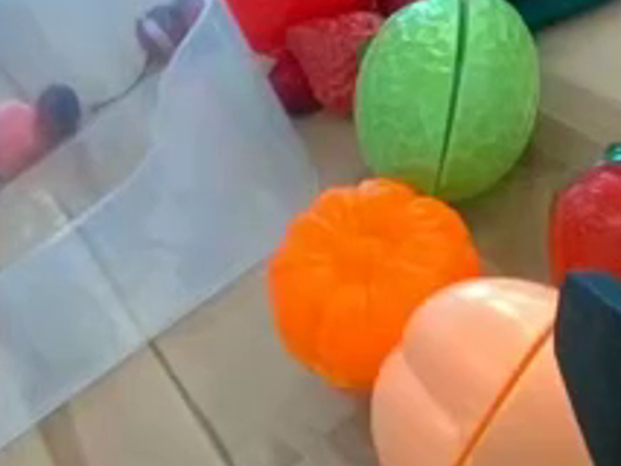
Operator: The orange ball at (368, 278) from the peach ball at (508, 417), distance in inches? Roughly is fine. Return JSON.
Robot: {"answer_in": 2}
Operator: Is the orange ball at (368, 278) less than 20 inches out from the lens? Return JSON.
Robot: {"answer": true}
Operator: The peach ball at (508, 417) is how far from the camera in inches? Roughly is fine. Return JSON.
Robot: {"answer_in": 7}
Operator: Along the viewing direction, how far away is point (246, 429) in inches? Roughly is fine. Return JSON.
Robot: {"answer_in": 10}
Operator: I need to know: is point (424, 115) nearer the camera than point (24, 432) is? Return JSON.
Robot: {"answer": true}
